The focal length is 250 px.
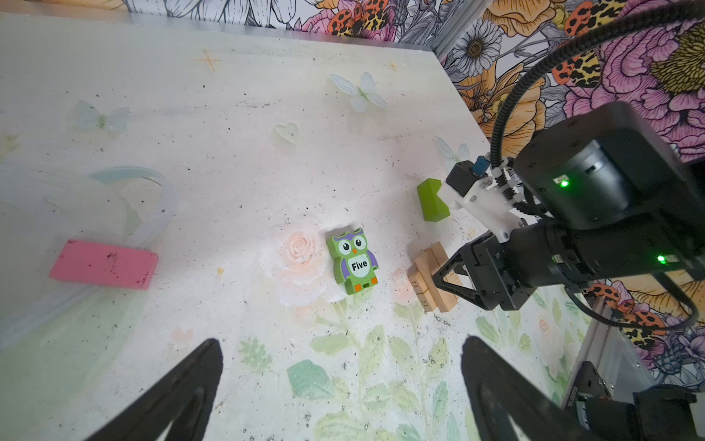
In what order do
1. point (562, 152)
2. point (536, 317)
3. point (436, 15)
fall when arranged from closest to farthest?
point (562, 152) < point (536, 317) < point (436, 15)

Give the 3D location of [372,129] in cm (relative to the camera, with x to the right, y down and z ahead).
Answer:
(5.0, -13.7, 43.8)

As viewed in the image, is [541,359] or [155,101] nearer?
[155,101]

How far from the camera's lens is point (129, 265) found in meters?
0.208

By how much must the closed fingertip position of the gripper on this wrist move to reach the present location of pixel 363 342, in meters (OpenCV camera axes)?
(0.024, 0.091, 0.195)

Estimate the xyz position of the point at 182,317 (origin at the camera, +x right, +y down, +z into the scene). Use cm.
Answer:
(-14.5, 8.9, 22.3)

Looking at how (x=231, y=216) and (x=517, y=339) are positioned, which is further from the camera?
(x=517, y=339)

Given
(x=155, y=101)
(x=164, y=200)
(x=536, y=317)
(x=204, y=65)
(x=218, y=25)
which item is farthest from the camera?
(x=536, y=317)

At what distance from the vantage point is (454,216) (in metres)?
0.451

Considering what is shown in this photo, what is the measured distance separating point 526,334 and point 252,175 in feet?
1.638

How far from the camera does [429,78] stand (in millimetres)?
603

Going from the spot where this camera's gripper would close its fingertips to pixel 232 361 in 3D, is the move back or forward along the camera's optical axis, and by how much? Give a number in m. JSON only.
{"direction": "forward", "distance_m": 0.134}

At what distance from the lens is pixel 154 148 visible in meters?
0.265

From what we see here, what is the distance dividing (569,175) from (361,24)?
1.707 feet

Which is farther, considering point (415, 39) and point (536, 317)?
point (415, 39)

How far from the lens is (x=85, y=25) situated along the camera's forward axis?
0.280 metres

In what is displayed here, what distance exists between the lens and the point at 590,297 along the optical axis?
605mm

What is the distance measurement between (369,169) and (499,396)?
0.341 meters

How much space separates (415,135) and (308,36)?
263 millimetres

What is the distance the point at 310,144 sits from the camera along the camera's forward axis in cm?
36.2

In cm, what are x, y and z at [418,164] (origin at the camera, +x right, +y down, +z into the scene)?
(13.9, -8.3, 45.9)

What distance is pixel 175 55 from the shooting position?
31.7 centimetres

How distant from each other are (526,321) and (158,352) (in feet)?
1.743

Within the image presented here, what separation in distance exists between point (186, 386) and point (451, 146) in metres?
0.568

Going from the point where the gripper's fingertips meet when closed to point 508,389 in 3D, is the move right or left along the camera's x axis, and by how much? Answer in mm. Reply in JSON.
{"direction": "right", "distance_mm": 48}

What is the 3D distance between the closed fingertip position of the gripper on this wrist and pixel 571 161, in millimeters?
184

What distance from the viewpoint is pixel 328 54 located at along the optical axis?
460 millimetres
